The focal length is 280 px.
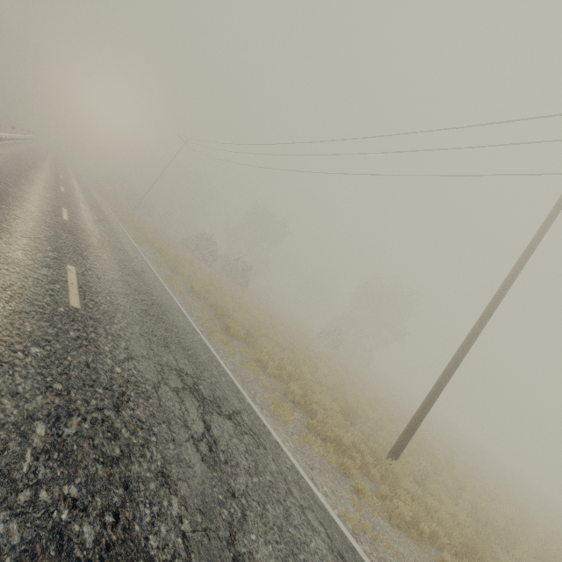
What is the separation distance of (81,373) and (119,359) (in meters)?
0.83

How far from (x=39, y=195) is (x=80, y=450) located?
12901 millimetres

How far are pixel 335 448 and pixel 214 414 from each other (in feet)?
13.7

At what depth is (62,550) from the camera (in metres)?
1.95

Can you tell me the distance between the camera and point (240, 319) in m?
13.8

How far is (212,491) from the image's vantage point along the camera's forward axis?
3.23m

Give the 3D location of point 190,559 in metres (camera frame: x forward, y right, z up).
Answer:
(2.40, -0.78, -2.39)

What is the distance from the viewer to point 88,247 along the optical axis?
9016 millimetres

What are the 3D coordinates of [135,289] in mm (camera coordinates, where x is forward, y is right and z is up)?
(8211, -4247, -244)

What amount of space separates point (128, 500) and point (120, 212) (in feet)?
97.6

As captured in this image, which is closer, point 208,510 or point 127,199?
point 208,510

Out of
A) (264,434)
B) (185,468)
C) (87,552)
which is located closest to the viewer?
(87,552)

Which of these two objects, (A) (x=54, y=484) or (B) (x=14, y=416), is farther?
(B) (x=14, y=416)

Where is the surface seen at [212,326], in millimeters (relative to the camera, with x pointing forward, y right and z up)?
(10891, -2638, -1753)

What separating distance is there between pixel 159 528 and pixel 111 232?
1448 cm

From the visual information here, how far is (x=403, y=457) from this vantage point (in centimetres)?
961

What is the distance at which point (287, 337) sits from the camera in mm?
18047

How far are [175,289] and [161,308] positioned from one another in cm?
449

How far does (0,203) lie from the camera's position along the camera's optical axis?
25.3 ft

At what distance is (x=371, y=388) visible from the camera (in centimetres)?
2170

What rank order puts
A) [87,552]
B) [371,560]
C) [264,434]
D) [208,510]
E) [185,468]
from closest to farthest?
[87,552]
[208,510]
[185,468]
[371,560]
[264,434]

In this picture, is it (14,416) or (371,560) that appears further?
(371,560)
